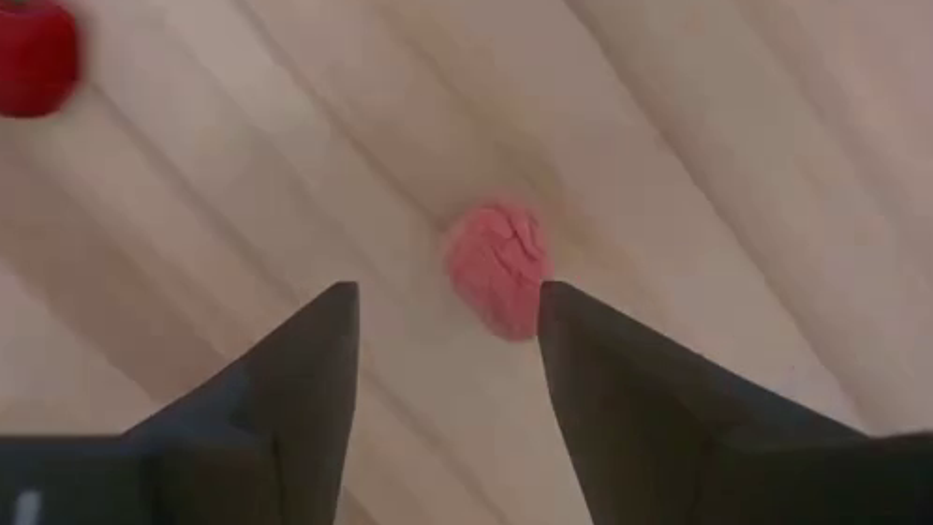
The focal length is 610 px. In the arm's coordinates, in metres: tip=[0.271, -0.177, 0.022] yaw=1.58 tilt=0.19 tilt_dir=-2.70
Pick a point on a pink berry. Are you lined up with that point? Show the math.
Pink berry: pixel (499, 269)
Going straight down, the gripper lands at: (456, 247)
Gap right in the picture ≈ 0.010 m
Gap up in the picture ≈ -0.004 m
Picture right, in the arm's axes = (cos(yaw), sin(yaw)) = (cos(1.58), sin(1.58)) = (-0.009, 1.000)
Picture up, in the arm's axes = (-sin(yaw), cos(yaw)) = (-1.000, -0.009)
Move = gap right × picture right + gap up × picture up = 0.010 × (-0.009, 1.000) + (-0.004) × (-1.000, -0.009) = (0.004, 0.010) m
Target = tip + move = (0.271, -0.177) + (0.004, 0.010) = (0.275, -0.167) m
Distance to move = √(0.004² + 0.010²) = 0.011 m
Lined up (within 0.02 m)? 0.011 < 0.02, so yes
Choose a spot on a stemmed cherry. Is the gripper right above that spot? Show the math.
Stemmed cherry: pixel (27, 47)
Going straight down, the gripper lands at: (456, 247)
Gap right in the picture ≈ -0.093 m
Gap up in the picture ≈ 0.046 m
Picture right, in the arm's axes = (cos(yaw), sin(yaw)) = (cos(1.58), sin(1.58)) = (-0.009, 1.000)
Picture up, in the arm's axes = (-sin(yaw), cos(yaw)) = (-1.000, -0.009)
Move = gap right × picture right + gap up × picture up = -0.093 × (-0.009, 1.000) + 0.046 × (-1.000, -0.009) = (-0.045, -0.093) m
Target = tip + move = (0.271, -0.177) + (-0.045, -0.093) = (0.226, -0.270) m
Distance to move = √((-0.045)² + (-0.093)²) = 0.103 m
Lined up (within 0.02 m)? 0.103 ≥ 0.02, so no
